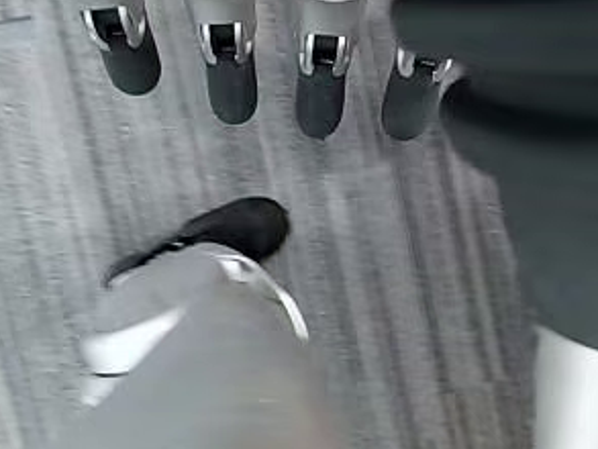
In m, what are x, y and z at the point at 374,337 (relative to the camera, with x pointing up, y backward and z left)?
(-0.115, -0.642, -0.076)

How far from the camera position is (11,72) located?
57.8 centimetres

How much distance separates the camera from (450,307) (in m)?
0.660

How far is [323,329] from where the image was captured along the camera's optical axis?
632 millimetres

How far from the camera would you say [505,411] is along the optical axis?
67.0 centimetres

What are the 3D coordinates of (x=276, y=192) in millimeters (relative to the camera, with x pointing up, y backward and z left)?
(30, -625, 23)

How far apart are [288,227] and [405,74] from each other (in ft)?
1.520

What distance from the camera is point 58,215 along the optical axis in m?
0.582

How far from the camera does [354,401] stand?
0.636 m

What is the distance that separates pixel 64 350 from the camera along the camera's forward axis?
0.580 metres

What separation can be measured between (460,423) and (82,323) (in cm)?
39.5

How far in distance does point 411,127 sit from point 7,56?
507 mm

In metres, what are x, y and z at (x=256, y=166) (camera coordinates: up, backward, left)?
(0.056, -0.621, 0.042)

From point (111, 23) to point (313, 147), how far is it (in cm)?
48.6

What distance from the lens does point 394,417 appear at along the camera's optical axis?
645mm

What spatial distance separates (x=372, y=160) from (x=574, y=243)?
585mm

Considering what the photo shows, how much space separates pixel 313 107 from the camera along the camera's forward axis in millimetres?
198
